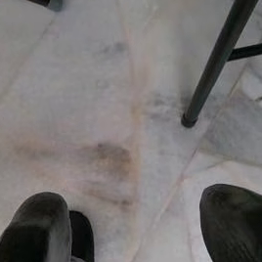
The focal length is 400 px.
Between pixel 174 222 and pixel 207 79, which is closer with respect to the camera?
pixel 207 79

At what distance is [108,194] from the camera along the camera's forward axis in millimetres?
632

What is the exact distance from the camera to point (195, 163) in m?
0.654

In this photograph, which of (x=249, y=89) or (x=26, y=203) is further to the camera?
(x=249, y=89)

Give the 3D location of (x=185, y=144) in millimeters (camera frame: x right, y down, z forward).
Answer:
(88, 23, 658)

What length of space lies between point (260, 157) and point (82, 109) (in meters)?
0.303

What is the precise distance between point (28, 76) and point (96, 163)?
0.597 ft

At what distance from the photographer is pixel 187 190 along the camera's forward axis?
646 millimetres

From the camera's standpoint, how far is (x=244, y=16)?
40.6 centimetres

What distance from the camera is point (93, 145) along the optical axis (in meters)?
0.643

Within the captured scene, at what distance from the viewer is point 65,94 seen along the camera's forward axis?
65.1 cm

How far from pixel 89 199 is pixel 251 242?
1.868 ft

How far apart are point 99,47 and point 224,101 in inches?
8.90

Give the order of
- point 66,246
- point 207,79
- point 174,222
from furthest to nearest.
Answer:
point 174,222
point 207,79
point 66,246

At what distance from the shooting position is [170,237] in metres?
0.630

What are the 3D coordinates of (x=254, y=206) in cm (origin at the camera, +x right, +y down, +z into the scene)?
(2.5, 1.6, 8.2)

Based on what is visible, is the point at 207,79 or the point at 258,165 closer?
the point at 207,79

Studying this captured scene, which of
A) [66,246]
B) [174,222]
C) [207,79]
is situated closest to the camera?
[66,246]

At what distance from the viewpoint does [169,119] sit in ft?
2.170

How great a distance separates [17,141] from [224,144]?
338 mm

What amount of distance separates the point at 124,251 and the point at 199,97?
26.6 cm

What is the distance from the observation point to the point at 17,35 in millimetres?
658

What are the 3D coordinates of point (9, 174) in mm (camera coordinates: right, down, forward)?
(-197, 71, 623)
